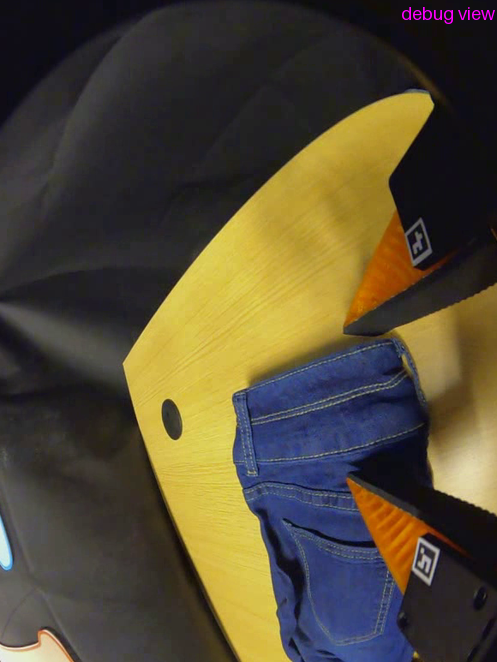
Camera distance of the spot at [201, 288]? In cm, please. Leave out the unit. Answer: 28.6
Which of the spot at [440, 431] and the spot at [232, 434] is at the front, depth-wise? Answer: spot at [440, 431]
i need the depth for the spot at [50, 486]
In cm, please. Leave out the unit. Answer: 28.0
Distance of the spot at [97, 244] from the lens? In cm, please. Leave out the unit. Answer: 50.4
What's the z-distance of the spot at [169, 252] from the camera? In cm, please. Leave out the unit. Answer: 64.8
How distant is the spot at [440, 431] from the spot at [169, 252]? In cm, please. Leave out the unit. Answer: 68.4
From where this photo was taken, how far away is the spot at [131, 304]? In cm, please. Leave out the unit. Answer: 58.0
